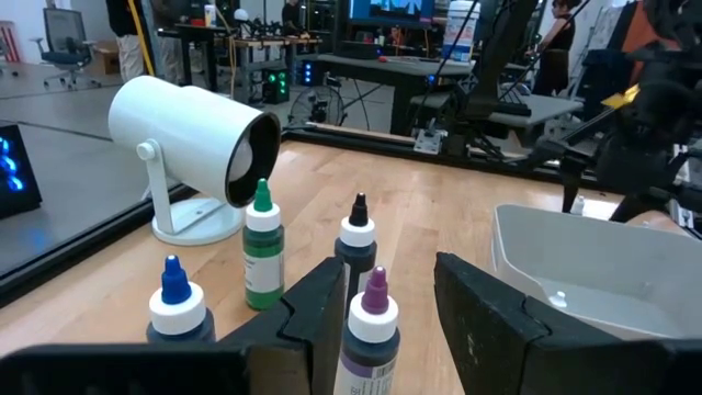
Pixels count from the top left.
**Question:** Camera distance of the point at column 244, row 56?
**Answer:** Roughly 312.2 cm from the viewpoint.

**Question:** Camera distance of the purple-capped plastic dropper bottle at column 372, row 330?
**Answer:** Roughly 18.6 cm from the viewpoint.

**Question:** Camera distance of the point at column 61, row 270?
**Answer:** Roughly 34.0 cm from the viewpoint.

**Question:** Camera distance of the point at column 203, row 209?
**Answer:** Roughly 44.2 cm from the viewpoint.

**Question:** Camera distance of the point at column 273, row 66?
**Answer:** Roughly 329.8 cm from the viewpoint.

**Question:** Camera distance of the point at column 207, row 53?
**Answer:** Roughly 309.7 cm from the viewpoint.

